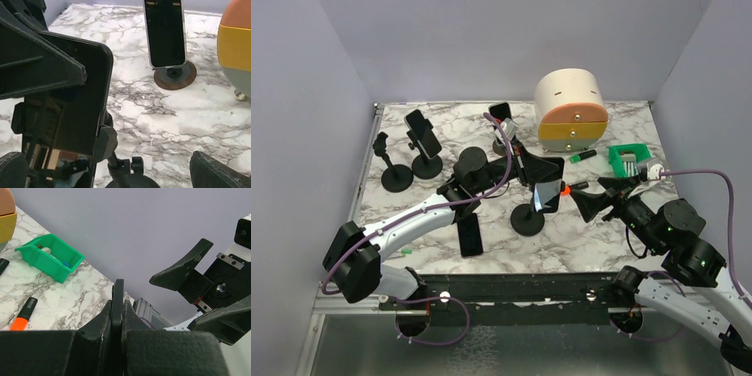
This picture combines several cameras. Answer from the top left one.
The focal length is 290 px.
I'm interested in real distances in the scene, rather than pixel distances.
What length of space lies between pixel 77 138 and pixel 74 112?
2.0cm

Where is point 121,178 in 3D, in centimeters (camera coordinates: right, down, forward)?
(-0.5, 10.9, 36.0)

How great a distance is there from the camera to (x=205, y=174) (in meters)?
0.121

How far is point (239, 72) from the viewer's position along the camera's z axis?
1.605 feet

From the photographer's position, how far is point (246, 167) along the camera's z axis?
1.516 ft

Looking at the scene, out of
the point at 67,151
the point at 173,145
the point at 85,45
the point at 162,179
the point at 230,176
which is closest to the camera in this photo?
the point at 230,176

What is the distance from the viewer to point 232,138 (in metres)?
0.504

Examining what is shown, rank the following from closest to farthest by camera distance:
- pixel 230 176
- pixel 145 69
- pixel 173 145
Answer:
pixel 230 176 → pixel 173 145 → pixel 145 69

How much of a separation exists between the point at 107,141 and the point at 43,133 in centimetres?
5.7

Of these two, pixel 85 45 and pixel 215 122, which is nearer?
pixel 85 45

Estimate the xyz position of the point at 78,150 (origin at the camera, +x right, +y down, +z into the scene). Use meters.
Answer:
(-0.037, 0.044, 0.218)

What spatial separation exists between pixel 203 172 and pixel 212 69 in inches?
21.16

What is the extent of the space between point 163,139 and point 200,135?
6.8 cm

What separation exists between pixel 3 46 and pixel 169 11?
1.319ft

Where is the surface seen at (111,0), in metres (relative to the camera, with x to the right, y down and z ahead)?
(-0.046, -0.298, 0.943)

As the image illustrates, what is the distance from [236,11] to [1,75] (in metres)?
0.335

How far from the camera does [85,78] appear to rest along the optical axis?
0.661 ft

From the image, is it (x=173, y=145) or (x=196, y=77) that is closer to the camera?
(x=173, y=145)

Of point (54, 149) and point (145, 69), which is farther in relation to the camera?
point (145, 69)

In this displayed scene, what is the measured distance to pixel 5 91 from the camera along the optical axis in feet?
0.724

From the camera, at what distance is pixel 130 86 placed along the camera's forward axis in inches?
26.00

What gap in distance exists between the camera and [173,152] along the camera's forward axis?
51.5 centimetres

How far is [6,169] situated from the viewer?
0.119m
